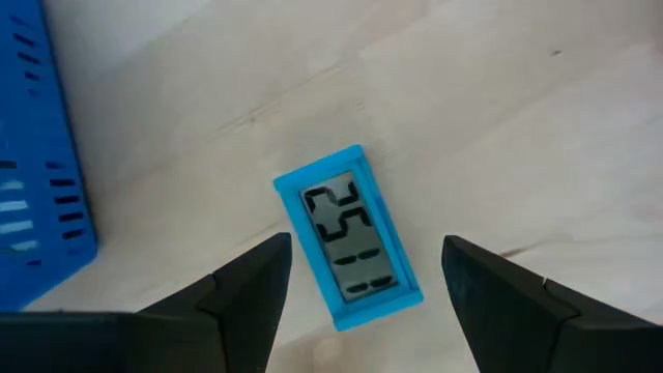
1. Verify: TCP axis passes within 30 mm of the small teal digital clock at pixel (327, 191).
Yes.
